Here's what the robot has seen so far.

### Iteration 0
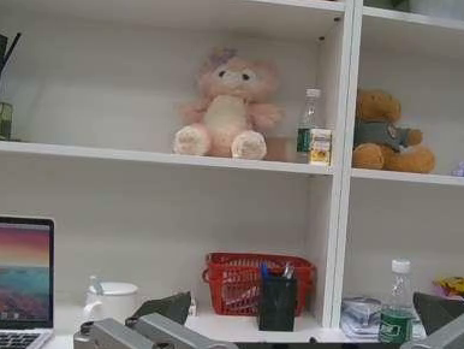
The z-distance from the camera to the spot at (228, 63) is 111.3 cm.

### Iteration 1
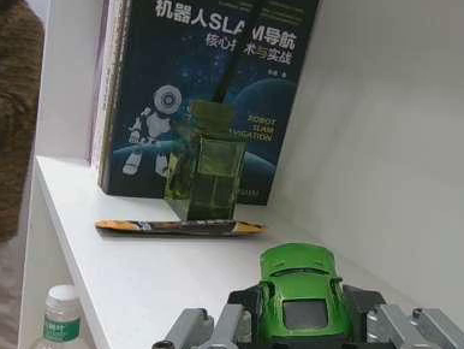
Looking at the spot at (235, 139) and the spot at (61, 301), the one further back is the spot at (61, 301).
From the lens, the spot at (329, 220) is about 46.3 cm away.
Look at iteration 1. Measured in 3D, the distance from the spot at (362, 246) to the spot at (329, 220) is 5.3 cm.

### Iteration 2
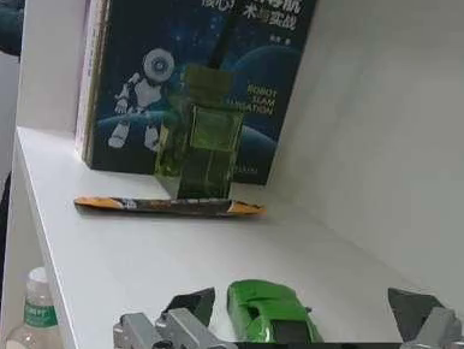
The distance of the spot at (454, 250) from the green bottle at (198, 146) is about 21.2 cm.
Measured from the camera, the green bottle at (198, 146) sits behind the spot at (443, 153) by 7.4 cm.
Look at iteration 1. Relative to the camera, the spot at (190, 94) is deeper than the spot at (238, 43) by 7.0 cm.
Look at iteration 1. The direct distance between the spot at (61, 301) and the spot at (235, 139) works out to 29.8 cm.
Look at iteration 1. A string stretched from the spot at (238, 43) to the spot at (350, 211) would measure 18.5 cm.
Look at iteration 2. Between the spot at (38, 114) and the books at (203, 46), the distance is 23.9 cm.
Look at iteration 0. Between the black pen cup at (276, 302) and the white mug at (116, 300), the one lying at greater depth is the black pen cup.
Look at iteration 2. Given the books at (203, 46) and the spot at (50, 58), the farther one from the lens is the spot at (50, 58).
